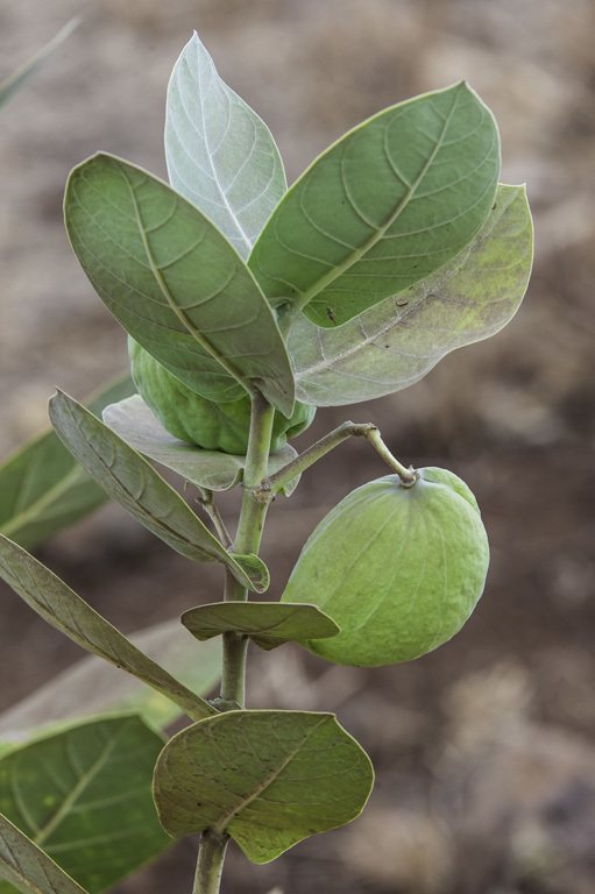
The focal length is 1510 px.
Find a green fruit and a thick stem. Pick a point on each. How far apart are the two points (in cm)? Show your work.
Green fruit: pixel (395, 568), depth ≈ 65.2 cm
Thick stem: pixel (239, 595), depth ≈ 64.9 cm
Gap in the image plane ≈ 6.8 cm
Depth gap = 65.2 - 64.9 = 0.3 cm
Total distance = √(gap in the image plane² + depth gap²) = √(6.8² + 0.3²) = 6.8 cm
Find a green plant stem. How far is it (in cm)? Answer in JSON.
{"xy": [330, 446], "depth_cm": 64.1}
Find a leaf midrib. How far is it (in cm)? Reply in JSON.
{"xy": [379, 229], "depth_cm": 59.3}
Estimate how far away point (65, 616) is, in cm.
62.4
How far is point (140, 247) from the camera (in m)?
0.579
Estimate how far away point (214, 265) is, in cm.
57.0
